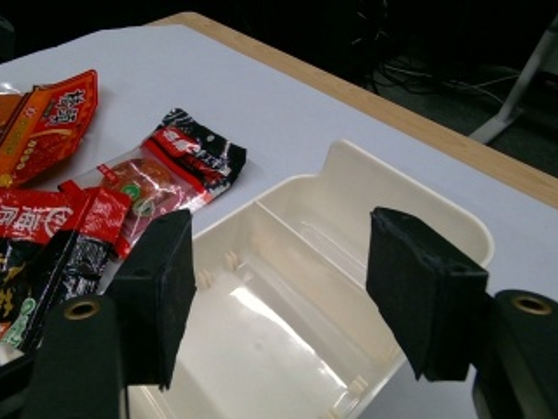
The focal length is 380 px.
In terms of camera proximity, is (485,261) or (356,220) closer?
(485,261)

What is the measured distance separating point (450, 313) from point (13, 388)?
77mm

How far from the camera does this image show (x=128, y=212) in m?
0.311

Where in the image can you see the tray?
(421, 210)

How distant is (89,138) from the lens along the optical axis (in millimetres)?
395

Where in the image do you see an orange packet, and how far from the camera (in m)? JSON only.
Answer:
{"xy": [42, 119], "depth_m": 0.397}

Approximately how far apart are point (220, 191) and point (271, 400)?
183 millimetres

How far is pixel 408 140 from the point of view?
1.396ft

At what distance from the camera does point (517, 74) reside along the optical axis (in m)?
1.864

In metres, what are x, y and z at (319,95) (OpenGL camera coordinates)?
(0.050, 0.143, -0.478)

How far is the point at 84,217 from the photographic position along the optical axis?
0.283 m

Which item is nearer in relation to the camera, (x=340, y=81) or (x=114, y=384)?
(x=114, y=384)

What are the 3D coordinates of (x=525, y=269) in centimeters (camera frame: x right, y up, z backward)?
(19.8, -4.8, -31.9)

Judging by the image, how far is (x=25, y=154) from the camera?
357mm

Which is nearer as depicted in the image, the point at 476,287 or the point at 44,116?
the point at 476,287

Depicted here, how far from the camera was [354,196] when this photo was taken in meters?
0.282

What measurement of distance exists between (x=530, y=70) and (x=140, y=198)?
161.4 cm

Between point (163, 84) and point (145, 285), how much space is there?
1.517ft

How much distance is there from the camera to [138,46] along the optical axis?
544mm
